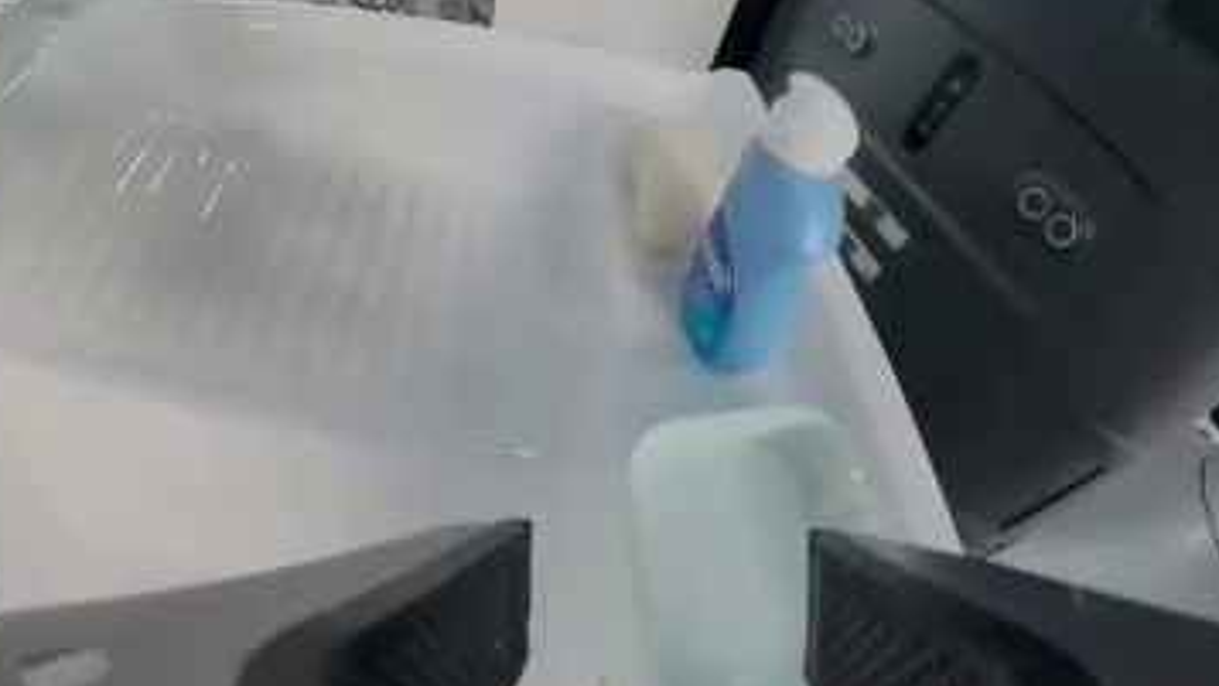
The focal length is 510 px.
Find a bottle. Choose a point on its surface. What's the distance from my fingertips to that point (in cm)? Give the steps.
Where the fingertips would meet: at (637, 524), depth ≈ 10.7 cm
Bottle: at (776, 223), depth ≈ 16.1 cm
Ahead = object depth - fingertip depth = 16.1 - 10.7 = 5.4 cm
Right of the fingertips ≈ 4.1 cm
Down from the fingertips ≈ -7.2 cm
Total distance = sqrt(ahead^2 + right^2 + down^2) = sqrt(5.4^2 + 4.1^2 + (-7.2)^2) = 9.9 cm
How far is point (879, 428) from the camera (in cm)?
18.6
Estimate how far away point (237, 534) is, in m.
0.148
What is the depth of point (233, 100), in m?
0.251
